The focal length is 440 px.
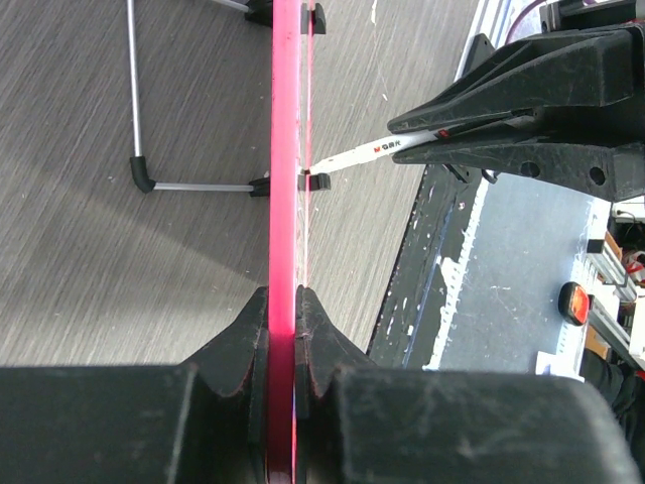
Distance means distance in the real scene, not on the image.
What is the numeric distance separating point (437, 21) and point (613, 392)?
1009 millimetres

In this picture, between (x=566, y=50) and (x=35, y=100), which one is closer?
(x=566, y=50)

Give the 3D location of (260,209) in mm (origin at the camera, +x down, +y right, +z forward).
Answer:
(-28, -54, 371)

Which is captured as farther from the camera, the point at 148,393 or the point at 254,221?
the point at 254,221

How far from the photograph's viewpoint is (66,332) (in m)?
0.269

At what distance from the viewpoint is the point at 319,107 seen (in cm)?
41.5

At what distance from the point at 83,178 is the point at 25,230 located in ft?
0.158

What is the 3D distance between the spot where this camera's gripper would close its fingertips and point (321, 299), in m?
0.274

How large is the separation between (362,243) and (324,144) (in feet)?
0.359

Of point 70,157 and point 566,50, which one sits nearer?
point 566,50

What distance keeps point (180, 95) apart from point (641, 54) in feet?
0.905

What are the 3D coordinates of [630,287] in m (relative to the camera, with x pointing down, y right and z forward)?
(0.100, 0.663, 0.990)

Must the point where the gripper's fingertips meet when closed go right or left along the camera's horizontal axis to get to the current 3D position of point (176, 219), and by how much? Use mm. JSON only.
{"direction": "left", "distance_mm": 95}

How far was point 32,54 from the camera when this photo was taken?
0.254m

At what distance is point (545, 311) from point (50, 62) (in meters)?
0.777

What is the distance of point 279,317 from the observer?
99 millimetres

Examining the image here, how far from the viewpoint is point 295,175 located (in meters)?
0.100

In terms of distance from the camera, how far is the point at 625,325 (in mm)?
1020

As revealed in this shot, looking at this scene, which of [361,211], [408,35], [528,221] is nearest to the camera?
[361,211]

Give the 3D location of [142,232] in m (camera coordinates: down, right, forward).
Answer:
(-0.007, -0.129, 0.303)

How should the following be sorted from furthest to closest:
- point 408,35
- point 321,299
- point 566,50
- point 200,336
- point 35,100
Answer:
point 408,35
point 321,299
point 200,336
point 35,100
point 566,50

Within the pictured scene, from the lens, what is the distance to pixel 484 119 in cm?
22.7

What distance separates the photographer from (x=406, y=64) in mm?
506

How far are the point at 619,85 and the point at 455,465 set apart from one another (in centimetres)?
17.1

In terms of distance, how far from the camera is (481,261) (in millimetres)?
617

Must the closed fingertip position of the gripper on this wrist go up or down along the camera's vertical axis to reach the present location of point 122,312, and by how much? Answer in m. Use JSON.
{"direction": "down", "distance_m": 0.030}

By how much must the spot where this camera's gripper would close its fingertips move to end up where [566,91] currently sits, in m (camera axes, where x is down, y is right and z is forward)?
(-0.075, 0.106, 0.022)
